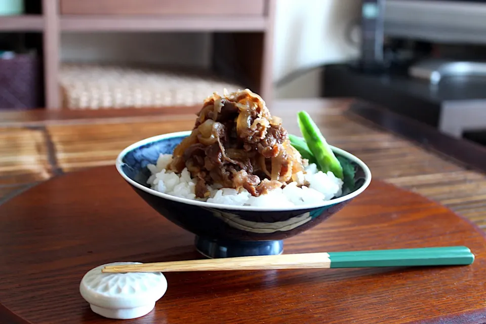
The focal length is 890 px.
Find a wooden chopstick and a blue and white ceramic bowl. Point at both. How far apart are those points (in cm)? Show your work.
Wooden chopstick: pixel (312, 261), depth ~ 54.2 cm
Blue and white ceramic bowl: pixel (229, 218), depth ~ 52.0 cm
Difference in the image plane ~ 5.7 cm
Depth difference = 54.2 - 52.0 = 2.2 cm
Straight-line distance = sqrt(difference in the image plane**2 + depth difference**2) = sqrt(5.7**2 + 2.2**2) = 6.1 cm
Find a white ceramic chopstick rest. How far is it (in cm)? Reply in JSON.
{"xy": [122, 291], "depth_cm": 48.9}
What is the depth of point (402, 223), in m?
0.636
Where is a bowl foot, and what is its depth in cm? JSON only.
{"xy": [236, 248], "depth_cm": 55.7}
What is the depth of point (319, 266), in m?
0.543
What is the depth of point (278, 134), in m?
0.562
